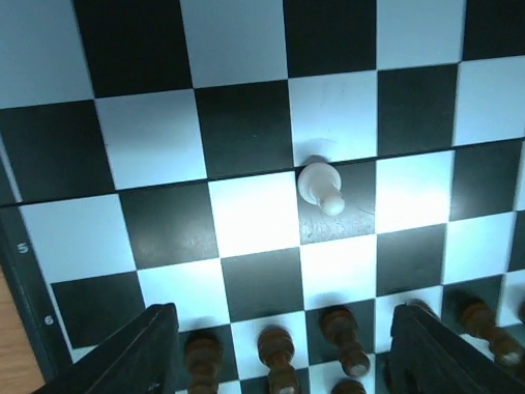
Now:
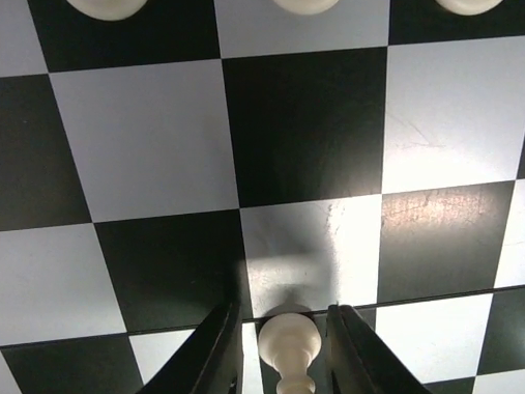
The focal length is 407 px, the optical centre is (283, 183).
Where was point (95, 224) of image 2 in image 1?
[194, 88]
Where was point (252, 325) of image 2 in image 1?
[292, 172]
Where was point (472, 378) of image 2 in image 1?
[444, 224]
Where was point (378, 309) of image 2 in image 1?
[377, 161]
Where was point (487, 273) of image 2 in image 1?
[446, 133]
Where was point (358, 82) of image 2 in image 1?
out of view
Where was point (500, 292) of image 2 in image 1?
[457, 149]
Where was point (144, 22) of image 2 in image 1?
out of view
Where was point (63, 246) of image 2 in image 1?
[171, 105]
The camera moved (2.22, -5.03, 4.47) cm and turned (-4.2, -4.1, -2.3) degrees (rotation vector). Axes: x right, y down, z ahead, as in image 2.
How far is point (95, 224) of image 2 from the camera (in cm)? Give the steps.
Same point in image 1: (194, 88)
Lens distortion: small
Corrected for the turn = (194, 88) rotated by (4.2, 4.1, 2.3) degrees = (227, 54)
Shift in y = 54 - 224 = -170 px
Pixels from centre = 54 - 183 = -129 px
Depth = (focal length * move down - pixels from centre * move ahead) / shift = (407 * (-5.03) - (-129) * 4.47) / (-170) = (-2047.21 - (-576.63)) / (-170) = -1470.58 / (-170) = 8.7 cm
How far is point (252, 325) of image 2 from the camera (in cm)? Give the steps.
Same point in image 1: (292, 172)
Lens distortion: small
Corrected for the turn = (292, 172) rotated by (4.2, 4.1, 2.3) degrees = (322, 143)
Shift in y = 143 - 325 = -182 px
Pixels from centre = 143 - 183 = -40 px
Depth = (focal length * move down - pixels from centre * move ahead) / shift = (407 * (-5.03) - (-40) * 4.47) / (-182) = (-2047.21 - (-178.8)) / (-182) = -1868.41 / (-182) = 10.3 cm
